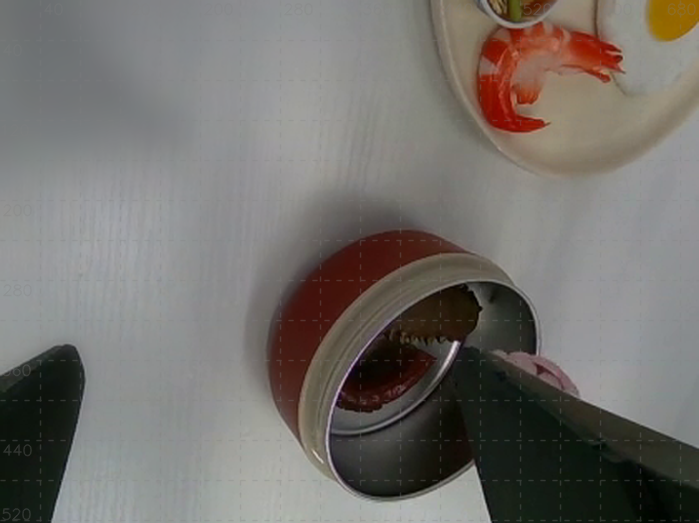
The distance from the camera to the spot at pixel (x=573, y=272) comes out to 37.9 cm.
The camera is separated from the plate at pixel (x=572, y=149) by 32.6 cm.
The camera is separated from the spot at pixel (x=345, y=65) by 25.1 cm.
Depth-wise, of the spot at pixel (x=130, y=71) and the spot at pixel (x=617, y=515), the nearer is the spot at pixel (x=617, y=515).
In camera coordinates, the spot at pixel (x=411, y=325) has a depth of 28.5 cm.
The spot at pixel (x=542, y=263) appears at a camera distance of 36.1 cm.
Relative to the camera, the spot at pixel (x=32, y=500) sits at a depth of 11.1 cm.
